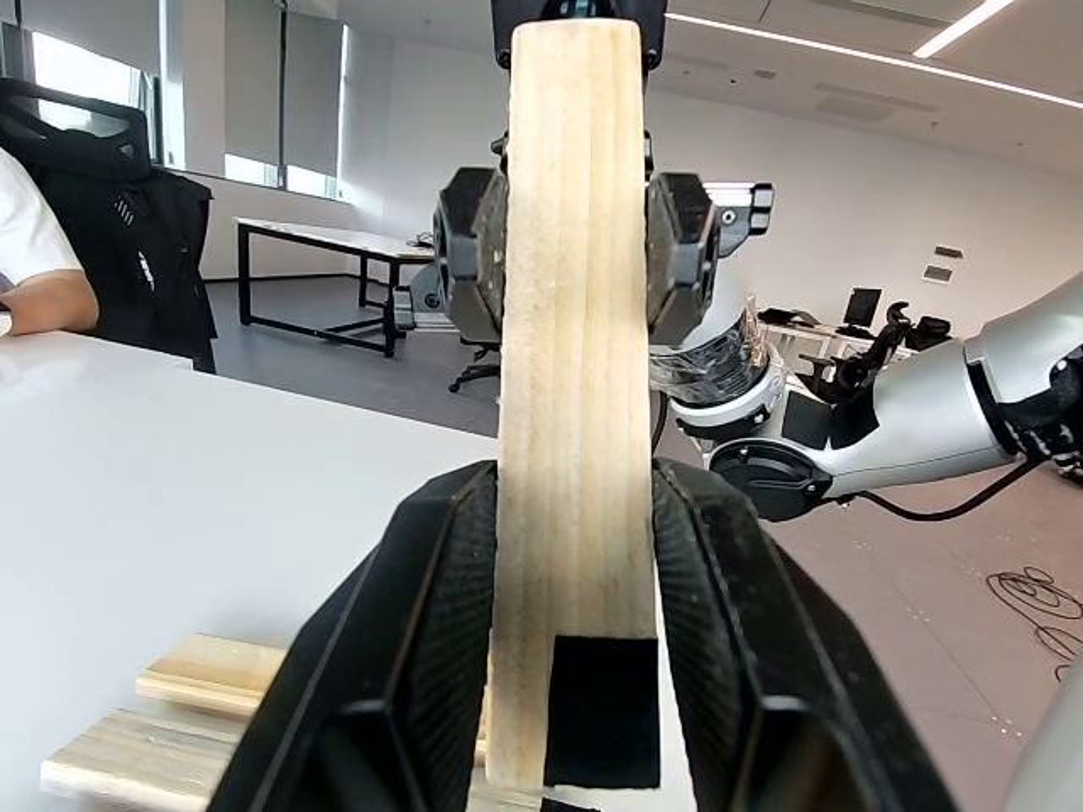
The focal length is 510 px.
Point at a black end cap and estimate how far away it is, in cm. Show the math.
Pixel: (603, 711)
Opposite edges: (549, 712), (657, 712)
Apparent span = 657 - 549 = 108 px
True span ≈ 1.8 cm
Distance from the camera = focal length * true span / apparent span = 510 * 1.8 / 108 = 8.5 cm
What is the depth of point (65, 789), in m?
0.21
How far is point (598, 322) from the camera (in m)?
0.10
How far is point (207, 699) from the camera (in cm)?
25.9
